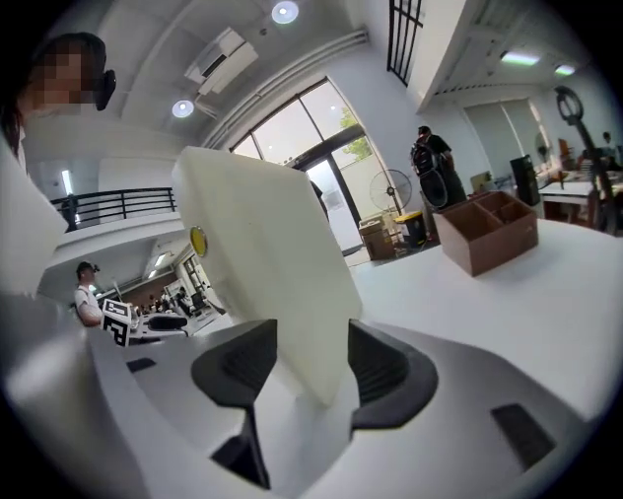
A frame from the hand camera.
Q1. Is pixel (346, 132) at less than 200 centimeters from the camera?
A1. no

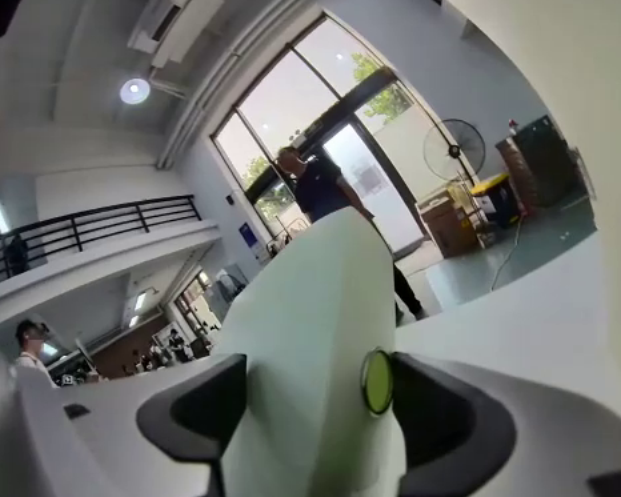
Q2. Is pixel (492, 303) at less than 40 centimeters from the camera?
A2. yes

